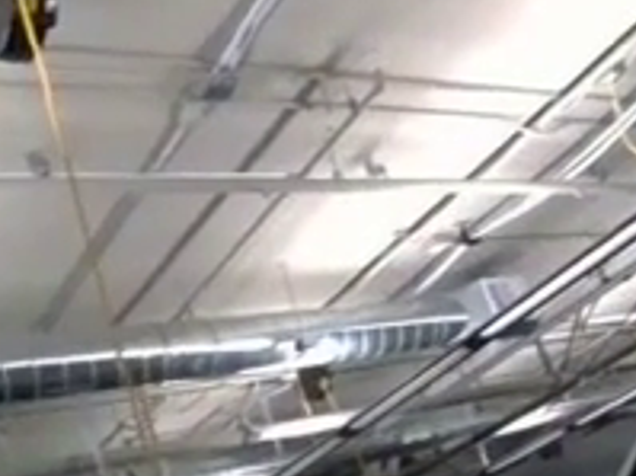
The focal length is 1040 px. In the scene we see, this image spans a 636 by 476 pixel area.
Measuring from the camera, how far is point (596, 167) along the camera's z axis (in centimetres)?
426.5

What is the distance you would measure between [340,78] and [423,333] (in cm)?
183.0

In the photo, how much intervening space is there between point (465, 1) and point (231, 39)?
713 mm

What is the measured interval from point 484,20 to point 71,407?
2.62 meters

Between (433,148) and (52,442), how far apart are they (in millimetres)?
2269

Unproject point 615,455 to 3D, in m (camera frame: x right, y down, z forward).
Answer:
(1.559, 1.129, 5.183)

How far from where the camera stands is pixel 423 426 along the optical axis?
521.5 cm

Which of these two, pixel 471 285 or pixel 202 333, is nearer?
pixel 202 333

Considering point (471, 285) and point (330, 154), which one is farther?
point (471, 285)

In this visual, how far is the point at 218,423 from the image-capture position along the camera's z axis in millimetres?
5167

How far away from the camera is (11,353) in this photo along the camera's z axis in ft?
13.54

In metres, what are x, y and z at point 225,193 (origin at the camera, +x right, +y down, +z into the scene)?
(-0.306, -0.147, 3.759)

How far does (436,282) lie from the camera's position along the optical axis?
16.321ft

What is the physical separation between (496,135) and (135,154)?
51.64 inches

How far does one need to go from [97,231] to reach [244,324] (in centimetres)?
95.7

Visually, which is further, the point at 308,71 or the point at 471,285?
the point at 471,285

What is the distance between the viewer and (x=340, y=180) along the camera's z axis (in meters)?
3.79

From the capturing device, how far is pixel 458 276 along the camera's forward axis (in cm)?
497.4

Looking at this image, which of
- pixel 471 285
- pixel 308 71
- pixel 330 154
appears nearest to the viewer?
pixel 308 71

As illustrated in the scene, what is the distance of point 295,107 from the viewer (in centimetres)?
344.2

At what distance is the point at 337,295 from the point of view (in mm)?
4756

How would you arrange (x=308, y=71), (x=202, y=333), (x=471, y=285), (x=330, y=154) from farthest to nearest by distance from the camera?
1. (x=471, y=285)
2. (x=202, y=333)
3. (x=330, y=154)
4. (x=308, y=71)

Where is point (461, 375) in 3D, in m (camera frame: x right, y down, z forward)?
(0.742, 0.699, 5.198)
